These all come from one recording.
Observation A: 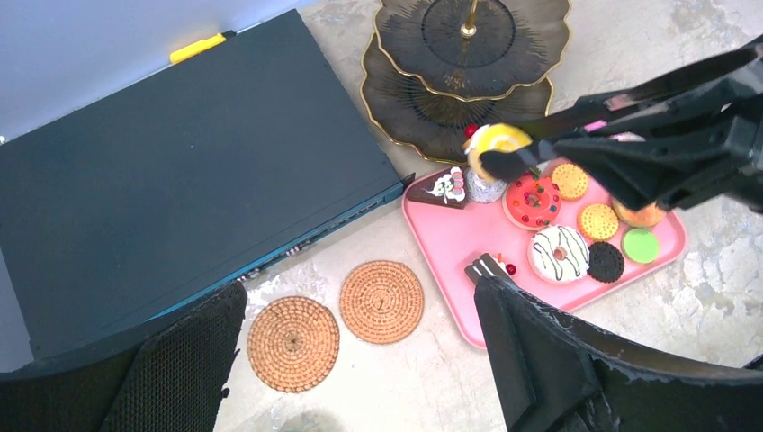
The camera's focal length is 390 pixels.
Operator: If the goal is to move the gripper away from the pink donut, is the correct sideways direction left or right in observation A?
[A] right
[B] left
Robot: B
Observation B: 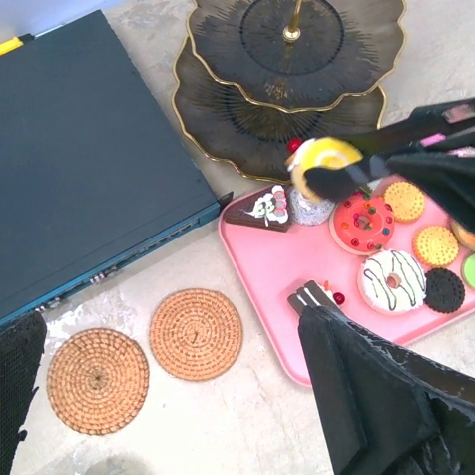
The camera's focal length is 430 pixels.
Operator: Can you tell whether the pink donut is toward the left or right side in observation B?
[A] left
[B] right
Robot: B
